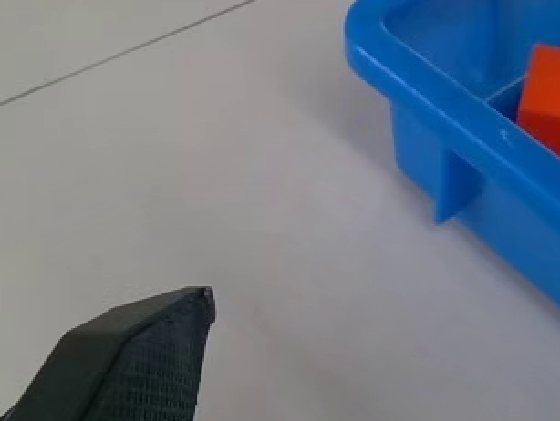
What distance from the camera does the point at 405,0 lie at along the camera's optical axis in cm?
20.1

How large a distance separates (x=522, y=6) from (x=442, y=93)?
7.0 centimetres

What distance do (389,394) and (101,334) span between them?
12.2 centimetres

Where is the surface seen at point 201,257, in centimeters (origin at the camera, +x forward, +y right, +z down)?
(21.6, -2.2, 1.4)

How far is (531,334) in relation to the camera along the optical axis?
0.630 feet

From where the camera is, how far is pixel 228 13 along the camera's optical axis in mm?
285

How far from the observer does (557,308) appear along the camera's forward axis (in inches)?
7.69

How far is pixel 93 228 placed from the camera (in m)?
0.229

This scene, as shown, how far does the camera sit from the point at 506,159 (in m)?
0.164

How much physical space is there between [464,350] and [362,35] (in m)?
0.091

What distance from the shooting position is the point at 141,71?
0.270m

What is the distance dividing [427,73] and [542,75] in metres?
0.052

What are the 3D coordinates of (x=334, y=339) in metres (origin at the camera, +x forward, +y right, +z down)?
(0.196, 0.015, 0.036)

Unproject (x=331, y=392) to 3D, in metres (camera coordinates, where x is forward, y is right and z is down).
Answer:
(0.186, 0.013, 0.048)

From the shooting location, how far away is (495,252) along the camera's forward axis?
209mm

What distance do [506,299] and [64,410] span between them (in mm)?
157

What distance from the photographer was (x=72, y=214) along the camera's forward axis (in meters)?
0.234

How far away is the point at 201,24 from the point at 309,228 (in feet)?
0.346

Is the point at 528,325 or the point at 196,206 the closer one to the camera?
the point at 528,325
